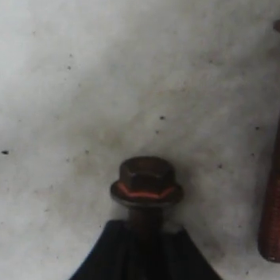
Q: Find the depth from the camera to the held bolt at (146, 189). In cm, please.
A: roughly 10.2 cm
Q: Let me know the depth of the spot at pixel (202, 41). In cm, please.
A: roughly 10.0 cm
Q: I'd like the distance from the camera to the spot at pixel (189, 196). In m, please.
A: roughly 0.114 m
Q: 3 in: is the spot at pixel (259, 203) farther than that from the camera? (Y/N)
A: Y
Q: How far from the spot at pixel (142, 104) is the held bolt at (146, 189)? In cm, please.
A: roughly 2.3 cm
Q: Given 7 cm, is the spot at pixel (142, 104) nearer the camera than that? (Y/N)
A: N
